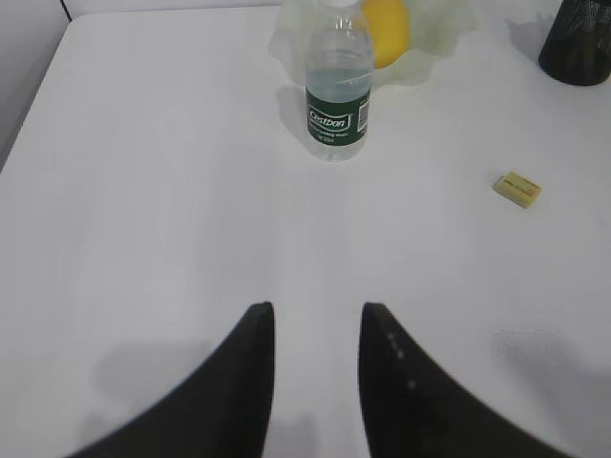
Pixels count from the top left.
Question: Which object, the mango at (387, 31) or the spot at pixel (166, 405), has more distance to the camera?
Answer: Looks like the mango at (387, 31).

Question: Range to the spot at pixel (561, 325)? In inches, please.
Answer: It's about 14.3 in away.

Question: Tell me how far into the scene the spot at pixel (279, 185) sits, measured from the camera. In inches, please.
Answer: Maybe 17.8 in.

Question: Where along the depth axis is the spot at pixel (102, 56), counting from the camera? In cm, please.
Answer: It's about 58.0 cm away.

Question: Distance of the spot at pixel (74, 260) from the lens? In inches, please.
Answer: Approximately 16.0 in.

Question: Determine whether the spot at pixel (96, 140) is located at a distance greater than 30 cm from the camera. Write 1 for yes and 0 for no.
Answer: 1

